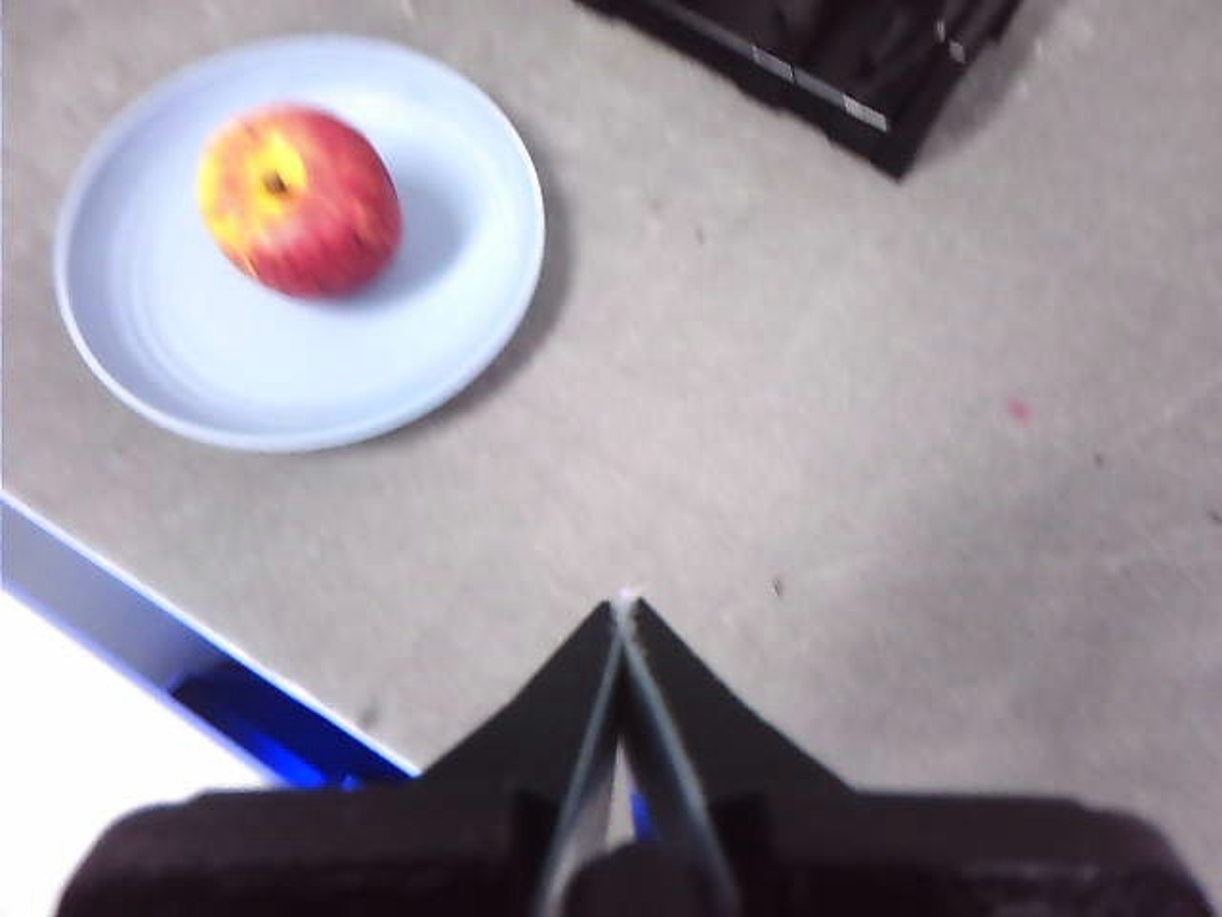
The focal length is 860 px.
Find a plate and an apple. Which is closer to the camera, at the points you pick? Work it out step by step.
Plate: at (212, 352), depth ≈ 36.4 cm
Apple: at (298, 201), depth ≈ 30.7 cm
Depths: 30.7 < 36.4
Closer to the camera: apple
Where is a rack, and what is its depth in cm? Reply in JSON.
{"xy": [841, 65], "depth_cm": 40.7}
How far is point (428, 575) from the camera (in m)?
0.341
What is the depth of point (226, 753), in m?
0.314
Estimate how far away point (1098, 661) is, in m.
0.337
